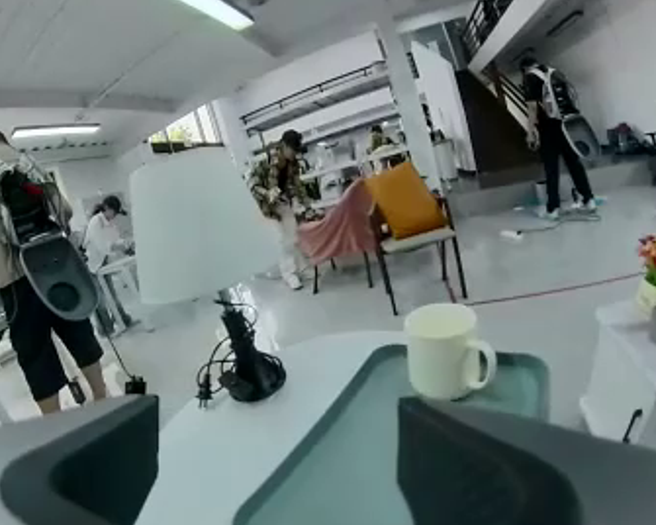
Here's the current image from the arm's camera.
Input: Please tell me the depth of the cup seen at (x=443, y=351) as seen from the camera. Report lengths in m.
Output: 0.315m
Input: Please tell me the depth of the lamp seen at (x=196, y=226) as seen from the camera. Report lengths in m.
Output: 0.312m
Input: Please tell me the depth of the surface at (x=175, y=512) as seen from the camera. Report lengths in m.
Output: 0.234m
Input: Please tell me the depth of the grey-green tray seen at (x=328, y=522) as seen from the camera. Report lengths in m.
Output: 0.220m
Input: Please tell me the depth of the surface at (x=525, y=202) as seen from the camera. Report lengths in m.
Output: 3.429m
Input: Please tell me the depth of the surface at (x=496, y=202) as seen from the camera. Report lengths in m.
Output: 3.558m
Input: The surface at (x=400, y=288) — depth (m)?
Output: 2.234m
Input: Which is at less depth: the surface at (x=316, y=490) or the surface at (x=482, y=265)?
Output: The surface at (x=316, y=490)
